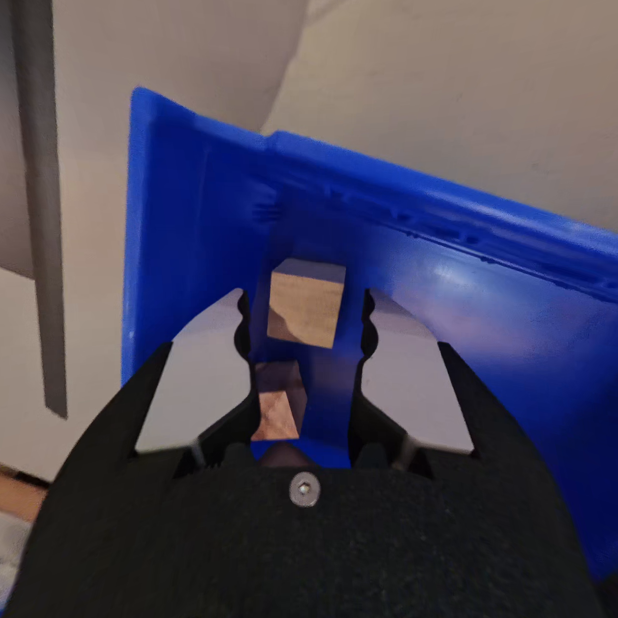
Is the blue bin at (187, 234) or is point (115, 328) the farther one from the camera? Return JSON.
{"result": "point (115, 328)"}
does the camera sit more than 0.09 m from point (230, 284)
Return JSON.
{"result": true}
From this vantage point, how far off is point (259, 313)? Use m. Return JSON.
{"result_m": 0.189}
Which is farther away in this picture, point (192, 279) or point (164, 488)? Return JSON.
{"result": "point (192, 279)"}
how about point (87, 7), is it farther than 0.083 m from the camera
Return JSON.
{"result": true}
